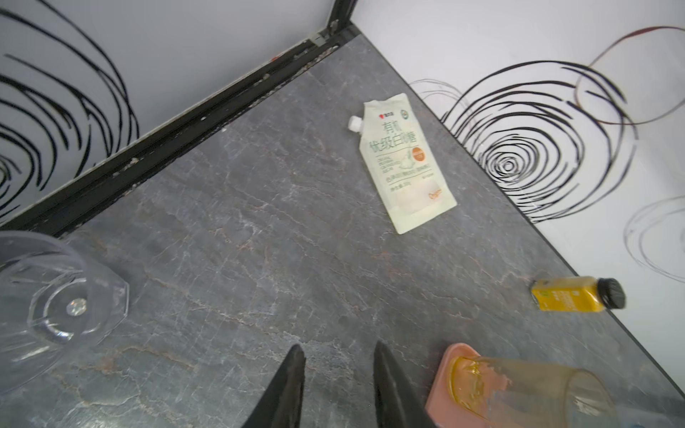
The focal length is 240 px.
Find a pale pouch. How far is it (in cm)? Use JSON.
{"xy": [403, 167], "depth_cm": 38.2}
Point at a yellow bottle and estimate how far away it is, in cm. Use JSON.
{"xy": [576, 293], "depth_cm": 37.9}
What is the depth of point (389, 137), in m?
0.385
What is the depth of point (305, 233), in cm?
30.6
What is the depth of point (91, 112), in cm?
23.8
